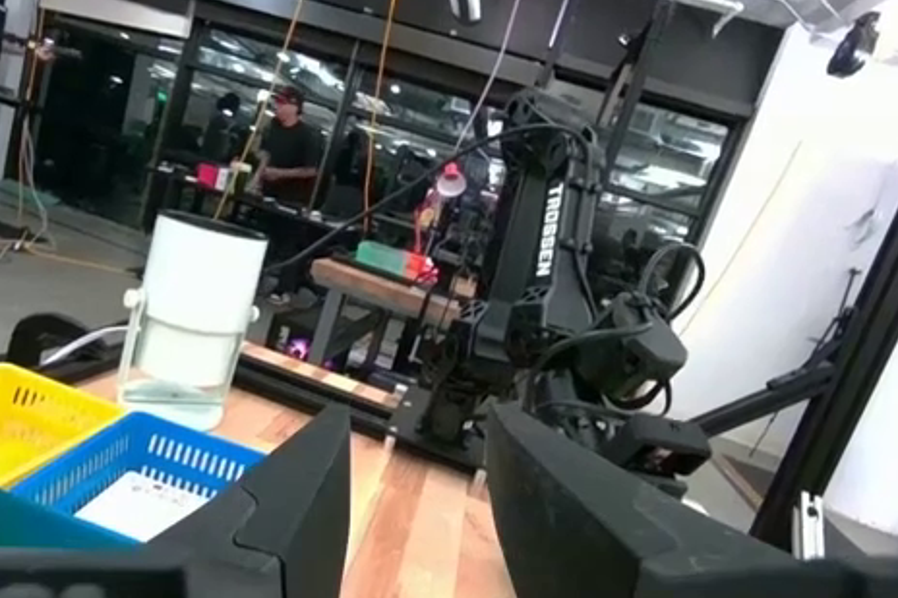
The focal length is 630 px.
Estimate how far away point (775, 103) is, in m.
3.926
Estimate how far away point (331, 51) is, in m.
4.771
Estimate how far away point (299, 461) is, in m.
0.081
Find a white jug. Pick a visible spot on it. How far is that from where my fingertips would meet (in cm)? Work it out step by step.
Where the fingertips would meet: at (426, 435), depth ≈ 11.0 cm
White jug: at (194, 320), depth ≈ 58.6 cm
Ahead = object depth − fingertip depth = 58.6 − 11.0 = 47.6 cm
Right of the fingertips ≈ -17.2 cm
Down from the fingertips ≈ -2.4 cm
Straight-line distance = √(ahead² + right² + down²) = √(47.6² + (-17.2)² + (-2.4)²) = 50.7 cm
